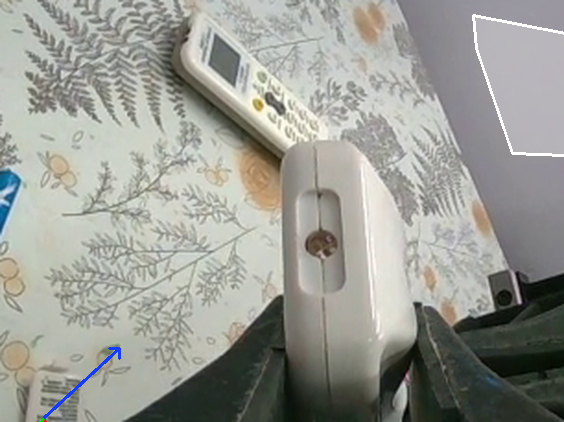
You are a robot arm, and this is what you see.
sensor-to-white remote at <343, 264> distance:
113mm
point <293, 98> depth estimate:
495mm
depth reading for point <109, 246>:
359mm
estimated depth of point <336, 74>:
608mm
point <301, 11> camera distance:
598mm
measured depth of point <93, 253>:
351mm
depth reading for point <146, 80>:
422mm
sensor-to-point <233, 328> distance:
405mm
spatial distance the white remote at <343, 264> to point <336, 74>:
512mm
